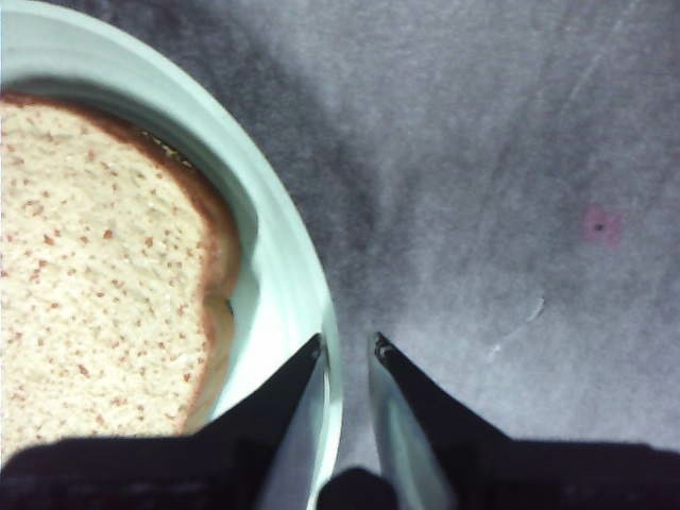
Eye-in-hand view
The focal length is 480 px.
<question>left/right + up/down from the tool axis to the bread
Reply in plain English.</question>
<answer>The lateral and vertical move bringing the gripper in line with the bread is 0.065 m left and 0.024 m up.</answer>
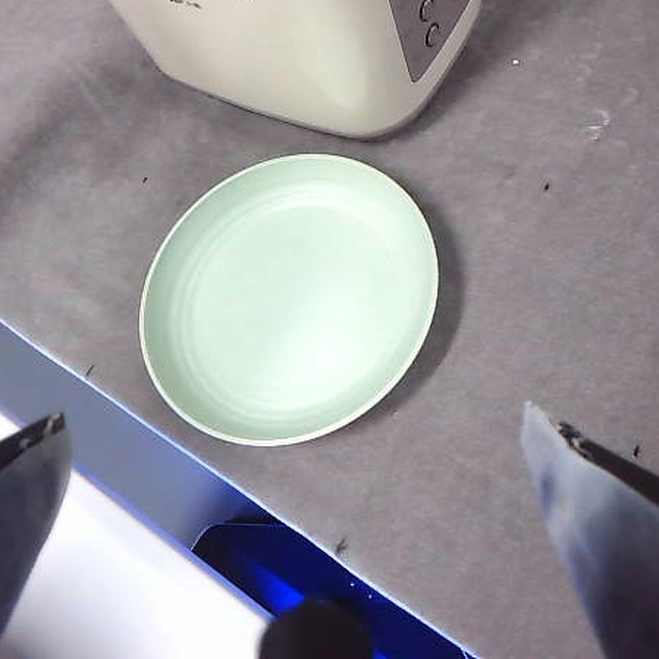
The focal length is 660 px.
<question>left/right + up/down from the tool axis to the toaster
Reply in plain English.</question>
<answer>The lateral and vertical move bringing the gripper in line with the toaster is 0.019 m right and 0.075 m up.</answer>
